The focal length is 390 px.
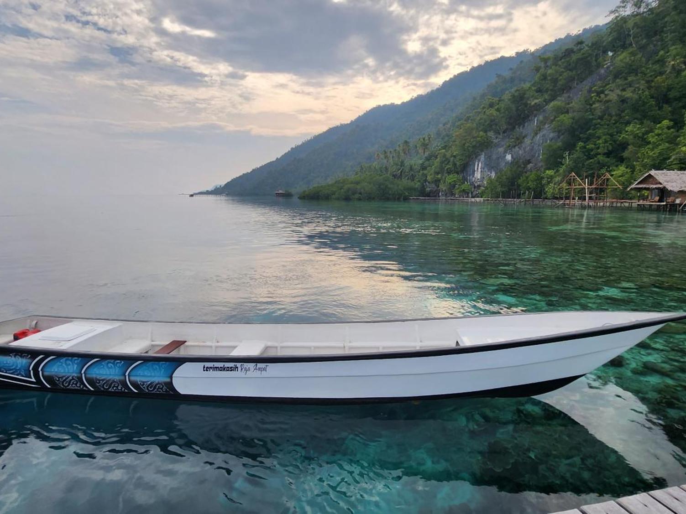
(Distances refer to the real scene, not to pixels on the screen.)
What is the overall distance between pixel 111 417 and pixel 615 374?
34.9 feet

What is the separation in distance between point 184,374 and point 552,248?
87.7ft

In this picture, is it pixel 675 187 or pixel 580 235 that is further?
pixel 675 187

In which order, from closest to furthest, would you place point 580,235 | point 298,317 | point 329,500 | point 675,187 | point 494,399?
point 329,500
point 494,399
point 298,317
point 580,235
point 675,187

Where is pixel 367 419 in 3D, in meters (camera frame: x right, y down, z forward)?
(0.44, 3.01, 7.29)

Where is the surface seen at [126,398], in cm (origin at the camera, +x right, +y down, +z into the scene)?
(-447, 293, 800)

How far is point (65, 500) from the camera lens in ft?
17.7

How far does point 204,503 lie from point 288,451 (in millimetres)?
1482

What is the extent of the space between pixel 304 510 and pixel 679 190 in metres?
66.0

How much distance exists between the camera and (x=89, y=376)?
7.12 m

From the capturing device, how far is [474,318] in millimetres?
8300

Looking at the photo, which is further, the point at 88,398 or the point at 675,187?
the point at 675,187

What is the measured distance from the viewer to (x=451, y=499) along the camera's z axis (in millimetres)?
5415

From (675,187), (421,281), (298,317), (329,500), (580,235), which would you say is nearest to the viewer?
(329,500)

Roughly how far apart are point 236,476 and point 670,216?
6164 cm

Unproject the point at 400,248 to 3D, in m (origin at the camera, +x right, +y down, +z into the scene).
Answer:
(4.18, -0.60, 29.29)

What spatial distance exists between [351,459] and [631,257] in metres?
23.9

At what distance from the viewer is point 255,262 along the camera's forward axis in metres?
24.5

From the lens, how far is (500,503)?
532 cm

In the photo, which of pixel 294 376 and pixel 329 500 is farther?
pixel 294 376

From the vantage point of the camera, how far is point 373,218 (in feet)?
198

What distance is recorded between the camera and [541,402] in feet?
25.9

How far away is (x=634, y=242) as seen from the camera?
2892 cm
